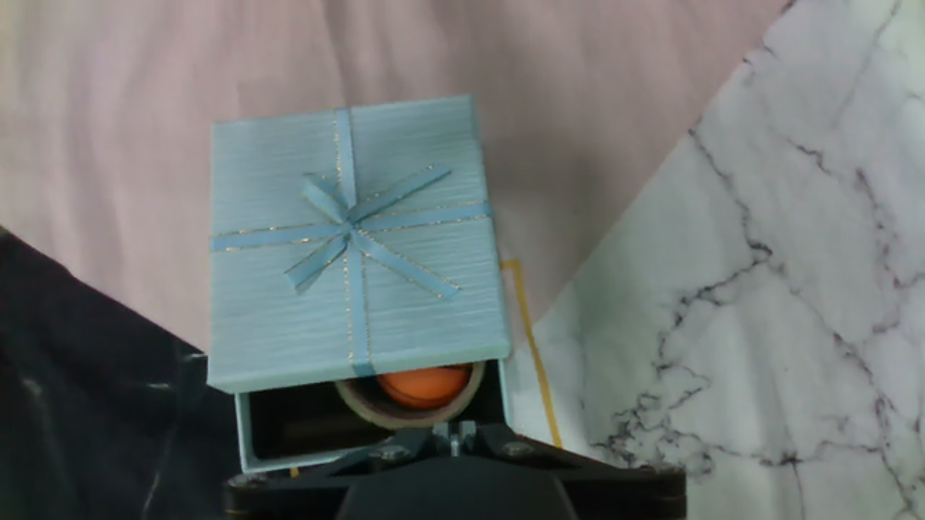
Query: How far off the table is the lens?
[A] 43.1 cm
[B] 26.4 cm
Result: [A] 43.1 cm
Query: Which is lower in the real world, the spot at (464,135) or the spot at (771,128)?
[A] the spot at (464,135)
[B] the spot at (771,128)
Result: [B] the spot at (771,128)
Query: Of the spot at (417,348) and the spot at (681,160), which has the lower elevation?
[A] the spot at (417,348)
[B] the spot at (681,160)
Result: [B] the spot at (681,160)
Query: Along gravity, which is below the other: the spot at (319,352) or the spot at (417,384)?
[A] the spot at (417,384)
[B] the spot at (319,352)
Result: [A] the spot at (417,384)
